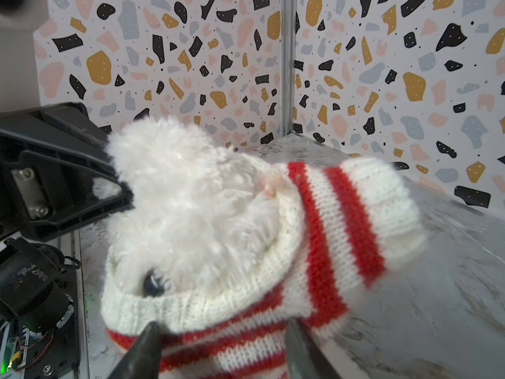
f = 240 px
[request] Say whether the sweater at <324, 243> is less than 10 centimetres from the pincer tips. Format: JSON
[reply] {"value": true}
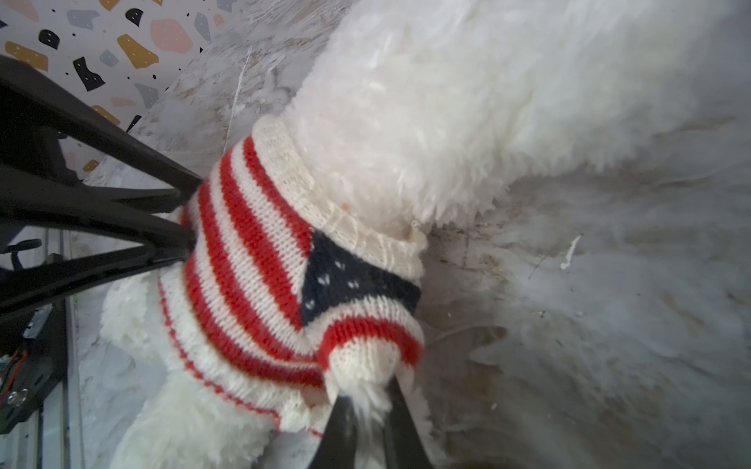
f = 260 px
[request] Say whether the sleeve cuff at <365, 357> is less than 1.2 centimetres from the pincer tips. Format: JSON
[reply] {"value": false}
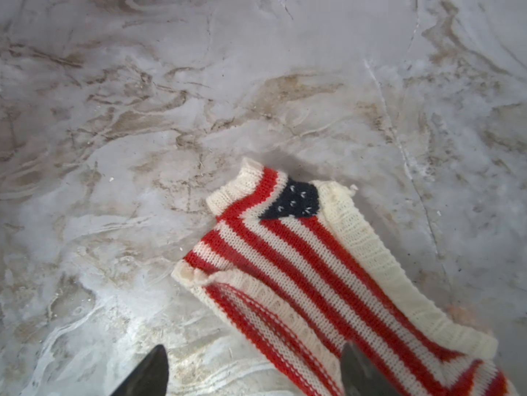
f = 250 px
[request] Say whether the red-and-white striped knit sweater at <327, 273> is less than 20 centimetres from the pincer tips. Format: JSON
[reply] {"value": true}
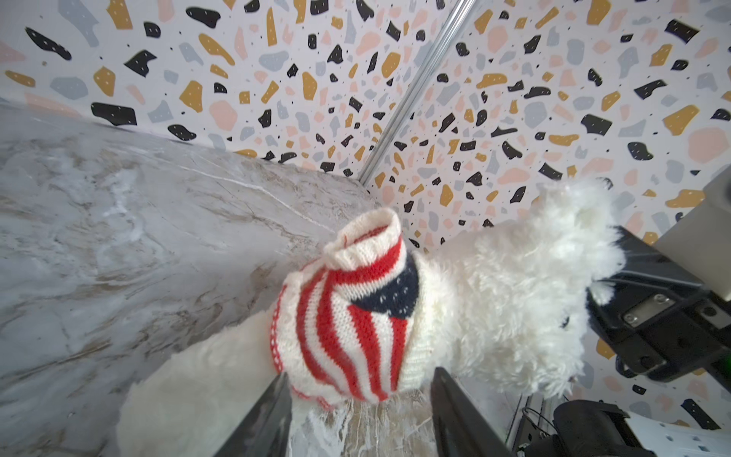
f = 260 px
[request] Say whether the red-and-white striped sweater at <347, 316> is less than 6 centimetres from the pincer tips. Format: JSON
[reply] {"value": true}
